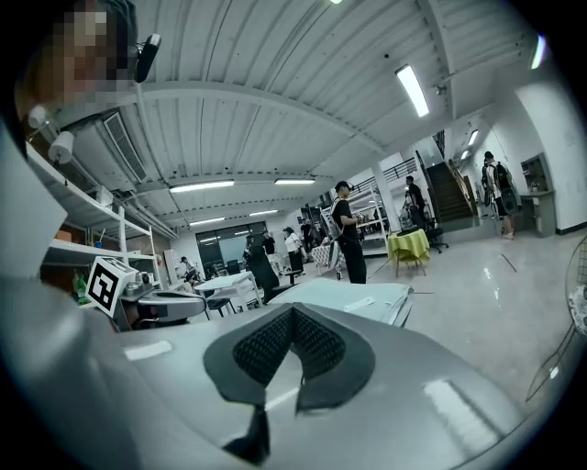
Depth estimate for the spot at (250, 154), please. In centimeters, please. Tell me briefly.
Approximately 236 cm.
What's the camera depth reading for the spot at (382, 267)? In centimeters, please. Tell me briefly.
I'd say 270 cm.
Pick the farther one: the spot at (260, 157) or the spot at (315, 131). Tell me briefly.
My answer is the spot at (260, 157).
